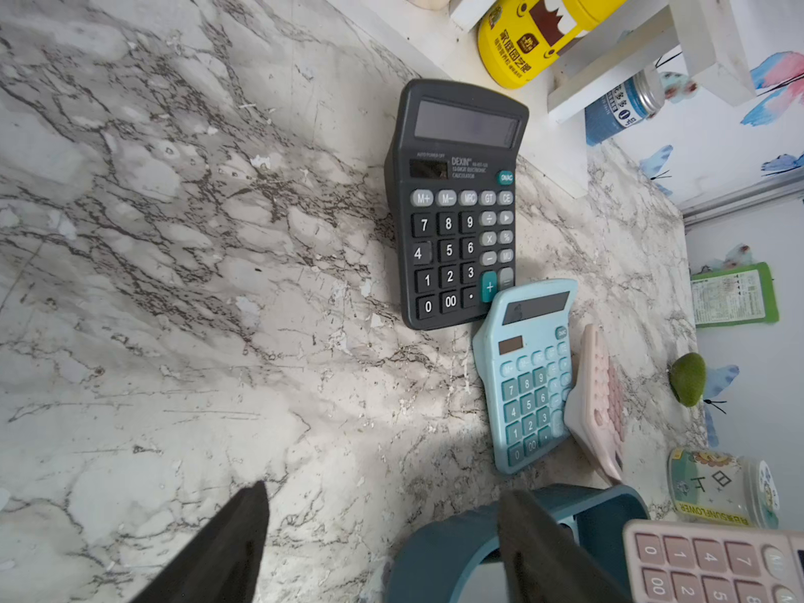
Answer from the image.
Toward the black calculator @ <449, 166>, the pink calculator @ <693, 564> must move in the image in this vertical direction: up.
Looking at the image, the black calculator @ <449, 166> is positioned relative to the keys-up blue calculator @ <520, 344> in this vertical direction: up.
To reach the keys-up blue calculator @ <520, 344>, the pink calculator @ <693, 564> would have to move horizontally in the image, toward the left.
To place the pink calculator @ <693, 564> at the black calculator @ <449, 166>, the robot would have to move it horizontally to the left in the image.
